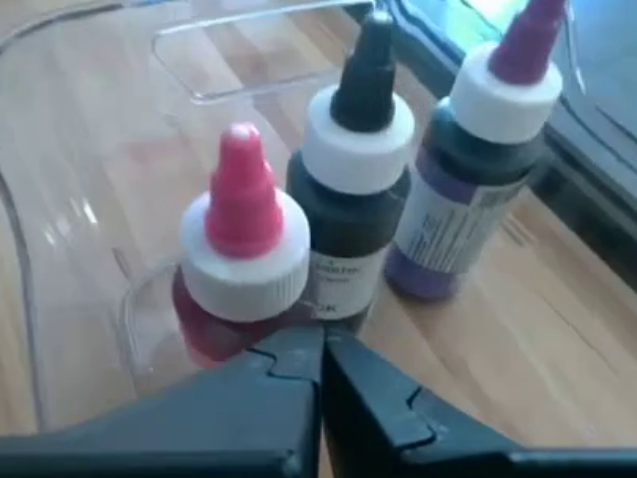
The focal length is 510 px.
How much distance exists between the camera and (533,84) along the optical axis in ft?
0.456

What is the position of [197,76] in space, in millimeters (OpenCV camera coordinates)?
(-70, -93, 291)

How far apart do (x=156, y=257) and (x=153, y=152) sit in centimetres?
6.5

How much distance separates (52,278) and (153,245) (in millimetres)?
43

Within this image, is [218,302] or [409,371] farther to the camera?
[409,371]

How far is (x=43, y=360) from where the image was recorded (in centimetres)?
18.0

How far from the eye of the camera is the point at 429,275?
7.44 inches

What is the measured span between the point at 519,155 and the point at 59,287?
175 millimetres

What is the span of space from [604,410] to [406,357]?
2.87 inches

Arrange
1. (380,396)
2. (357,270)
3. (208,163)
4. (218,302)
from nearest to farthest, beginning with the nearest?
(380,396) → (218,302) → (357,270) → (208,163)

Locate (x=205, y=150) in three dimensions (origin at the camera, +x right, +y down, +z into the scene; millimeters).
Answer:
(-57, -44, 255)

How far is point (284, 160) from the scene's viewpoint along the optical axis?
0.840 ft

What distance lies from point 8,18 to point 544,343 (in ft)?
1.170

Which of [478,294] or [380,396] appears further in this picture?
[478,294]

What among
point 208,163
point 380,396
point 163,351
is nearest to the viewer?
point 380,396

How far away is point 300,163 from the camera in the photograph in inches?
5.46

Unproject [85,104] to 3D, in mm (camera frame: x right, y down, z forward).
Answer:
(-126, -73, 269)

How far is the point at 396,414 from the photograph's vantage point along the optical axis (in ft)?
0.217

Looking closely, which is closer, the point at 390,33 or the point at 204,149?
the point at 390,33

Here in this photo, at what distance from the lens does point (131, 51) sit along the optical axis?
30.2 centimetres

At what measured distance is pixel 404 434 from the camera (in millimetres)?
61

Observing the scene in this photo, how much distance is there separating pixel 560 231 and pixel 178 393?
22.3 centimetres

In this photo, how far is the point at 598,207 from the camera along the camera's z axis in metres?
0.241
